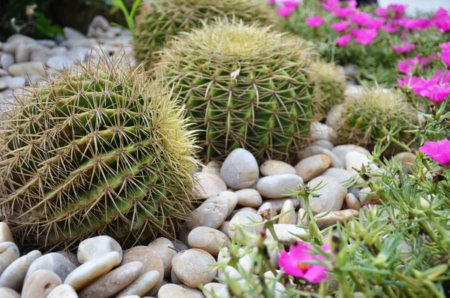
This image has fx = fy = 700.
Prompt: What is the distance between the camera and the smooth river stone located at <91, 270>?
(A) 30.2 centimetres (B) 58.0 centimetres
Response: (B)

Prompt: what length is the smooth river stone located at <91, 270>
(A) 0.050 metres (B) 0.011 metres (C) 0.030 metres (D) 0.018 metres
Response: (A)

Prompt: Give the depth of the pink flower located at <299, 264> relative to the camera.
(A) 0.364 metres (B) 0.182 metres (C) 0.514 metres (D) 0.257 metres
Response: (C)

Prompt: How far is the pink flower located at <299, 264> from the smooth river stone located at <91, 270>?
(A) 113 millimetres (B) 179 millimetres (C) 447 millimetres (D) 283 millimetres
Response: (B)

